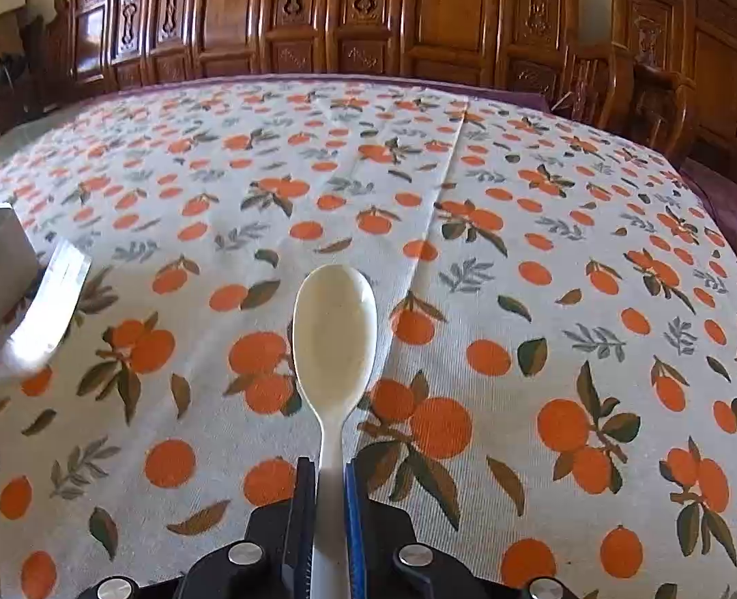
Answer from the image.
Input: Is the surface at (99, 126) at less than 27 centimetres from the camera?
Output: no
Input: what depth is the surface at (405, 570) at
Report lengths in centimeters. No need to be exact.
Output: 7 centimetres
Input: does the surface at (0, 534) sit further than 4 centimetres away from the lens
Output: yes
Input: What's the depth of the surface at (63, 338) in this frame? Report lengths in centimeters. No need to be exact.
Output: 19 centimetres
